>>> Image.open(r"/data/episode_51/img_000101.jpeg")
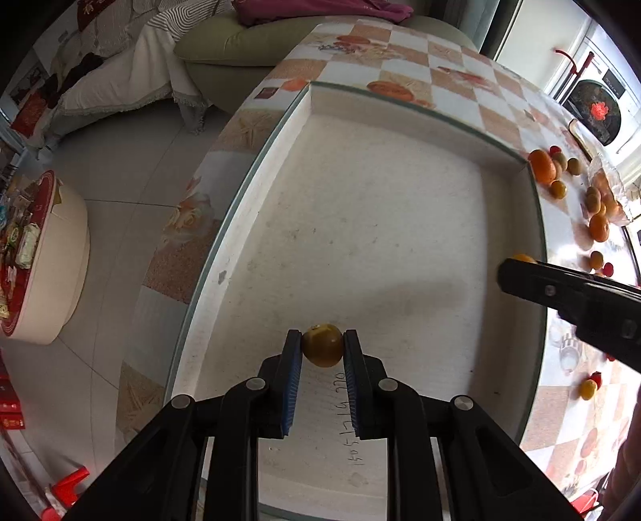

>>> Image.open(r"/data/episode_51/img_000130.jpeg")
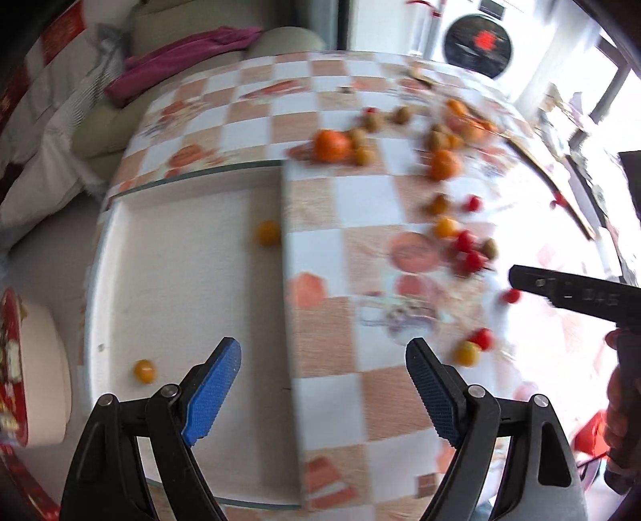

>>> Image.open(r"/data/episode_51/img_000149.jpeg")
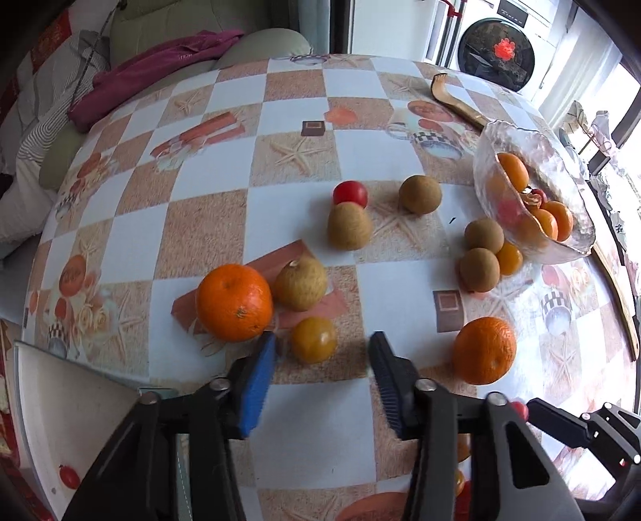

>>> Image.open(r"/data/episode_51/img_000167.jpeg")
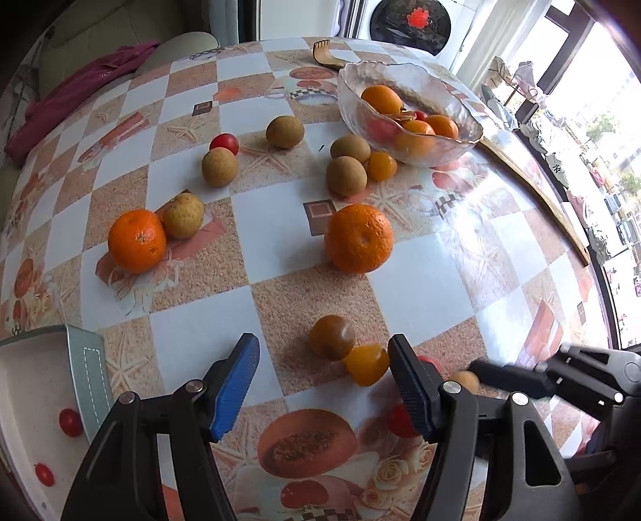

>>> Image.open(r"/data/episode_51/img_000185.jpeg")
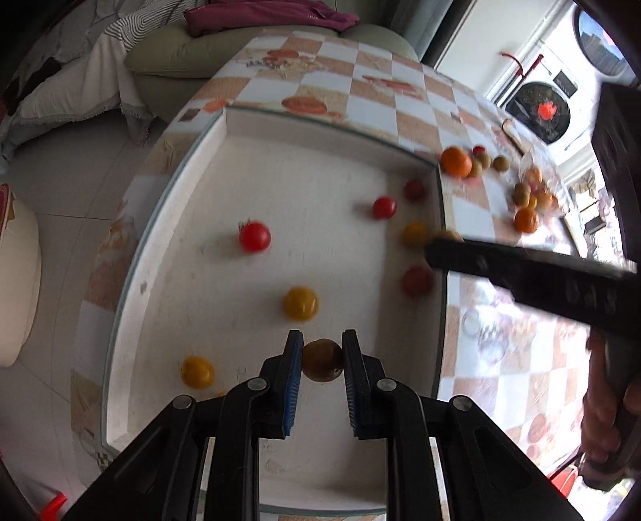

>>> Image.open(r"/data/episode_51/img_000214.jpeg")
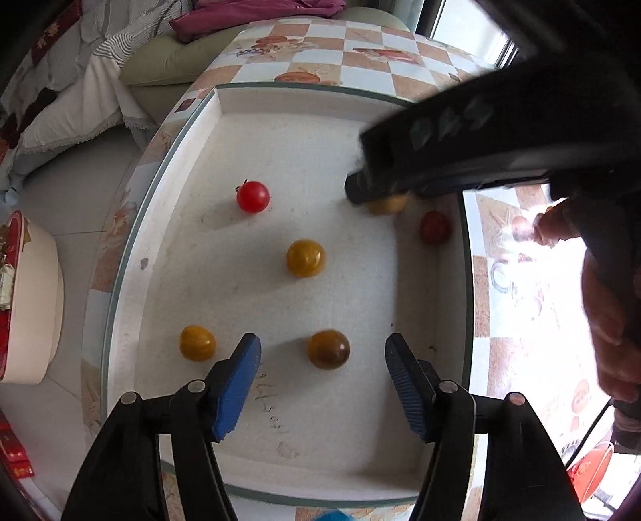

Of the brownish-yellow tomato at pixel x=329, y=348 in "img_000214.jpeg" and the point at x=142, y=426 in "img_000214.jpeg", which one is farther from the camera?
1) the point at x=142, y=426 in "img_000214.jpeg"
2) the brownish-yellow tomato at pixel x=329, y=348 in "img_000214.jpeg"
2

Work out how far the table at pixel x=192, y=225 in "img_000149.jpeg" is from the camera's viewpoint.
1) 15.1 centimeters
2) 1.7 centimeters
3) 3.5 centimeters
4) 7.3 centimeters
1

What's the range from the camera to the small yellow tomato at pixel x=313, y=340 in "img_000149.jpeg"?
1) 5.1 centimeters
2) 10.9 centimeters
2

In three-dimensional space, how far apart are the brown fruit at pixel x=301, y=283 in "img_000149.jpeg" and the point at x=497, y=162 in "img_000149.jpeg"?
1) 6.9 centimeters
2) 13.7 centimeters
2

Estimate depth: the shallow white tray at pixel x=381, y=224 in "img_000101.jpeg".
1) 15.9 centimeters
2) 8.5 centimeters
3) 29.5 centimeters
1

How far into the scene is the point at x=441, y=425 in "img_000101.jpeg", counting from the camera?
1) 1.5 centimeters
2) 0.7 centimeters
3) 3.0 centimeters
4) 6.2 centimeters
4

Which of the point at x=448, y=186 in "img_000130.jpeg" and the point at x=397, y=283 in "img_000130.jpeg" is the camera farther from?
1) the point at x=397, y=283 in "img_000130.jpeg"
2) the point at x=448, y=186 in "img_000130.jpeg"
2

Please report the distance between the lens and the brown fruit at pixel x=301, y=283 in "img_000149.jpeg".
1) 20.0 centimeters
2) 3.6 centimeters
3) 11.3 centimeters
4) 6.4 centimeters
3

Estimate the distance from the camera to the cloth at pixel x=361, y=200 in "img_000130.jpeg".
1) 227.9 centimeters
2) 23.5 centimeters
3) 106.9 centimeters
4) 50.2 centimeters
2

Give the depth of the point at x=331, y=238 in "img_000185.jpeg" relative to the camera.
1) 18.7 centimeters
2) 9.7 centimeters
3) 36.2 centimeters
1

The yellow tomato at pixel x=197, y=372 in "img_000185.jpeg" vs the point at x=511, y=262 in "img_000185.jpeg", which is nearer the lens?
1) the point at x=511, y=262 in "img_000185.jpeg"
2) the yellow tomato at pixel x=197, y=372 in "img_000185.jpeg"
1

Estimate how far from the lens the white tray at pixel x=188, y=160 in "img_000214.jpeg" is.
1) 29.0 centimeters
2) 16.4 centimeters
2

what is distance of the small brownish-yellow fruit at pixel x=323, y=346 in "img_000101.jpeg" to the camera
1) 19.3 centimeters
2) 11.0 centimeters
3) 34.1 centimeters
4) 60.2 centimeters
2

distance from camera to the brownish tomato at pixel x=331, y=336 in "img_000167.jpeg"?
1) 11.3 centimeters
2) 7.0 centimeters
1

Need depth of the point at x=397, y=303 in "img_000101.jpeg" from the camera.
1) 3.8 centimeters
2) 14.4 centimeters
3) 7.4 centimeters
2

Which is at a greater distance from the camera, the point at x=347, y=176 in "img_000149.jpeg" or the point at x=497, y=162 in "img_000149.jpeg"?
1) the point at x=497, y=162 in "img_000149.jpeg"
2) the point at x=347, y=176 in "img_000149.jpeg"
2

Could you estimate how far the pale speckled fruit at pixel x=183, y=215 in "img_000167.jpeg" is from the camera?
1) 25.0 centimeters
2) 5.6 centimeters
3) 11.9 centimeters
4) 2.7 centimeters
3

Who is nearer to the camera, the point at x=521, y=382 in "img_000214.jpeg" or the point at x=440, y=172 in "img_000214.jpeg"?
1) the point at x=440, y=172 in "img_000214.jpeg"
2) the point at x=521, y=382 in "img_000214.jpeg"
1

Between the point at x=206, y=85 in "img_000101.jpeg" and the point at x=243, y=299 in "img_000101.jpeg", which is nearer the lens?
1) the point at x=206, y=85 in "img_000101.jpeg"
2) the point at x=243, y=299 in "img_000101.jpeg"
2

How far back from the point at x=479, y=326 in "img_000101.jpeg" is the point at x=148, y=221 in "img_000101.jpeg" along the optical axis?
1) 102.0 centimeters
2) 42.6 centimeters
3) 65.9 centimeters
3

